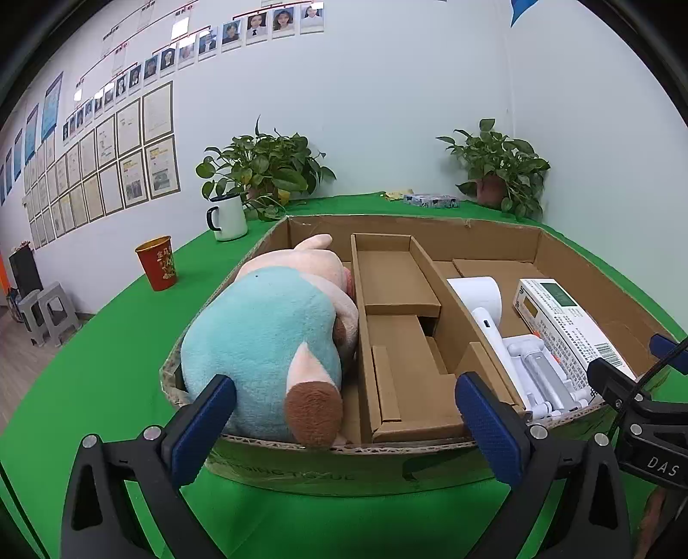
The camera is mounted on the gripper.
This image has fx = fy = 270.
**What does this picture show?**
It shows a robotic gripper in front of an open cardboard box containing a plush toy and white items on a green table.

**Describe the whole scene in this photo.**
An open cardboard box sits on a green-covered table, holding a blue and pink plush toy on the left, a cardboard divider in the middle, and white items with a small printed box on the right. Behind it are a red cup, a white mug with a dark handle and two leafy potted plants. Framed papers and rows of portrait photos hang on the white wall, and dark gripper fingers with blue pads reach in from the bottom.

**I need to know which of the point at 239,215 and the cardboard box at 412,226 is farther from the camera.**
the point at 239,215

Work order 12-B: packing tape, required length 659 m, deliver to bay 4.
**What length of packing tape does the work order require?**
The work order requires 659 m of packing tape.

